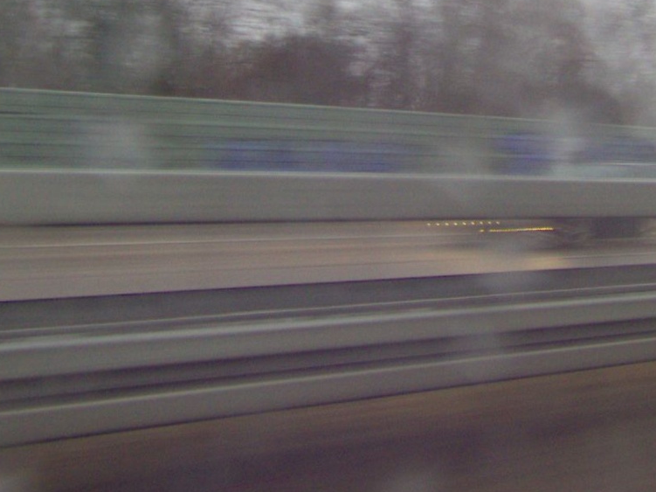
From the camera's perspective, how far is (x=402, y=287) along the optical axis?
4335 millimetres

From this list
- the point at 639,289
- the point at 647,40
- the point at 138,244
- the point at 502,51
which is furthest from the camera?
the point at 647,40

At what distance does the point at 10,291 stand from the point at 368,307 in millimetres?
1516

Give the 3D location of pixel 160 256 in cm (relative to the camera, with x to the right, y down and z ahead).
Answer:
(-61, 3, 326)

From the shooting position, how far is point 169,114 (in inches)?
749

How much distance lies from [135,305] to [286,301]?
627 millimetres

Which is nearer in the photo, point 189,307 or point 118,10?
point 189,307

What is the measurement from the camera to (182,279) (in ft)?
11.5

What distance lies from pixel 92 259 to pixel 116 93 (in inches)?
637

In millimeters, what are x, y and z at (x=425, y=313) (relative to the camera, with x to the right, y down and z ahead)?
(440, 284, 3831)

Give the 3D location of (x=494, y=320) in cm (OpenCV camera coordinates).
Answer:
(71, 30, 365)

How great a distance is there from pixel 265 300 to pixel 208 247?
30.2 inches

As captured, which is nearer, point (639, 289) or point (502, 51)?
point (639, 289)

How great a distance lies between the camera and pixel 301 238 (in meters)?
3.48

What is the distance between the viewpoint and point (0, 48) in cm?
2580

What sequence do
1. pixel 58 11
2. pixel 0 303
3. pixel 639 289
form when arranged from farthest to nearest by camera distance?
pixel 58 11 > pixel 639 289 > pixel 0 303

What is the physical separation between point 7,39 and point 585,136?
17.2m

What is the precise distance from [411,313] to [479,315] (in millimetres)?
472

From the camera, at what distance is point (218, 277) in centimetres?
360

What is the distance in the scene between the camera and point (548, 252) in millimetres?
4043

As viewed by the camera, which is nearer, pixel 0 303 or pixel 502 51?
pixel 0 303

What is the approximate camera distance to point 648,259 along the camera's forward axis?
5082 millimetres

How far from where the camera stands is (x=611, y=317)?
3864 mm
